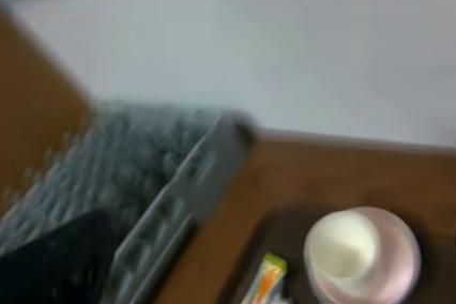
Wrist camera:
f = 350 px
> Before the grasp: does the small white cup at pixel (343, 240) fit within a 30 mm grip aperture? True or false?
false
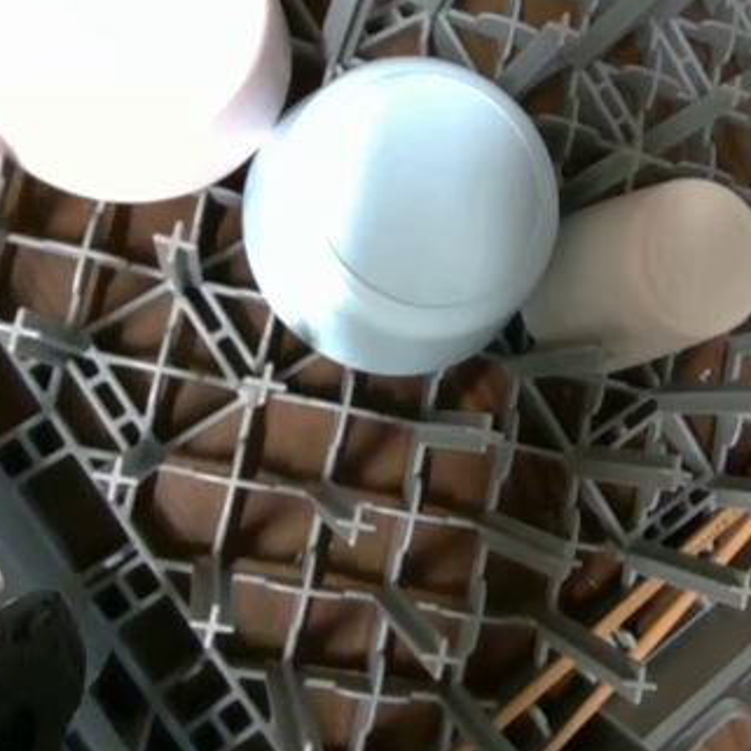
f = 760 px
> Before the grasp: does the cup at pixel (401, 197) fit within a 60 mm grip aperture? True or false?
false
